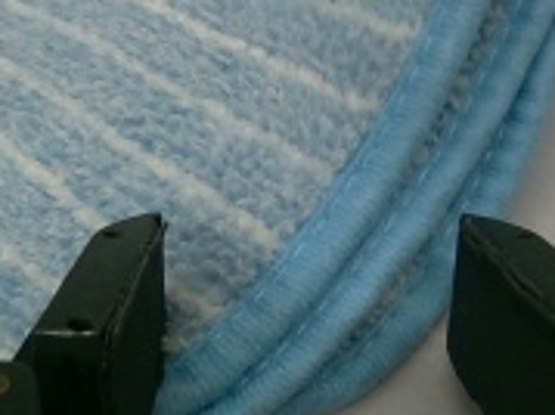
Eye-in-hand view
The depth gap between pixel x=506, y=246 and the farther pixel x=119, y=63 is 2.5in.
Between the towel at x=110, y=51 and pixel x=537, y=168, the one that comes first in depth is pixel x=537, y=168.
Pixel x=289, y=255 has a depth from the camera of 3.8in.
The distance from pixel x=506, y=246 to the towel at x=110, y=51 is 4.1in.
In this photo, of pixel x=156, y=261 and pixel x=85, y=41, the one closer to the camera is pixel x=156, y=261.
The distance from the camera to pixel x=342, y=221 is 3.8in.
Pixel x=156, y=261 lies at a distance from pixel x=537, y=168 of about 3.0in.
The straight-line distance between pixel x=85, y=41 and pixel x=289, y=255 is 3.5in.
